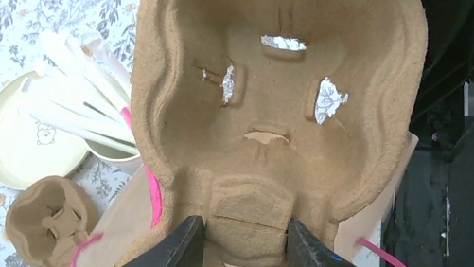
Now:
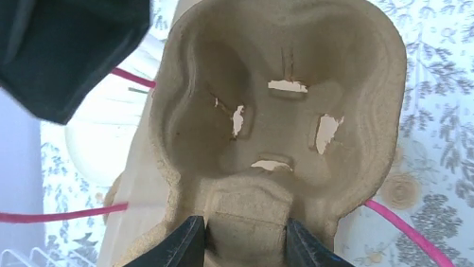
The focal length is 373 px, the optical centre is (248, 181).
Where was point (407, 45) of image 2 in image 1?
hidden
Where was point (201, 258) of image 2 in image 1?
on the gripper
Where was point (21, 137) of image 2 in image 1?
out of view
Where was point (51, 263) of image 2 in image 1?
out of view
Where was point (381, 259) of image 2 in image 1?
out of view
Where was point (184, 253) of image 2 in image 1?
on the gripper
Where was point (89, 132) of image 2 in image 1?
[10, 131]
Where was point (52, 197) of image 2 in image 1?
out of view
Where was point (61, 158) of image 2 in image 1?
out of view
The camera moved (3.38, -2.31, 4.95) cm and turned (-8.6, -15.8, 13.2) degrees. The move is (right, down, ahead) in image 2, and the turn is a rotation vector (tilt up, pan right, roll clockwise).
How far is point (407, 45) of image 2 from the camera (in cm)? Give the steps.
Same point in image 1: hidden, so can't triangulate
Depth by eye ≈ 40.2 cm
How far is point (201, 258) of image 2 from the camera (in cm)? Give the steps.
Same point in image 1: it moves with the camera, so can't triangulate
Depth by eye ≈ 13.5 cm
